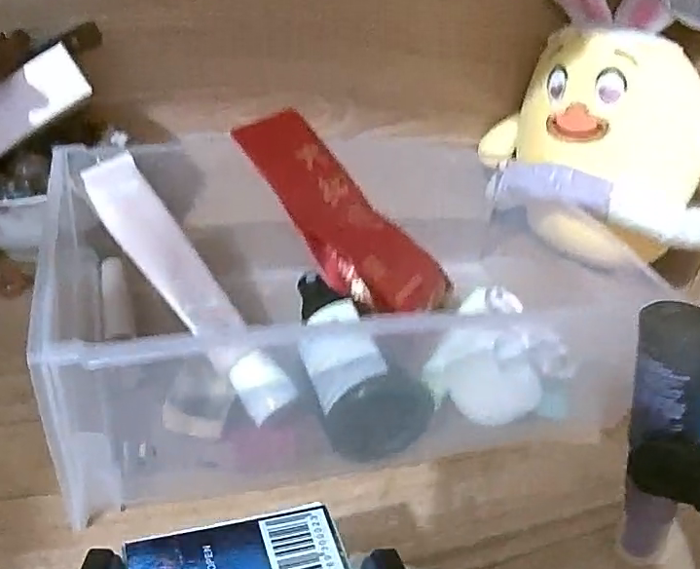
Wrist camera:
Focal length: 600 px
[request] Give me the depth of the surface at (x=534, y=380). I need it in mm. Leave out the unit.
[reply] 227
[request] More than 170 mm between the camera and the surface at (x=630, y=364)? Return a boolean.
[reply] True
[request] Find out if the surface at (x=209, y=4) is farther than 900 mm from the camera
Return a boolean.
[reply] False
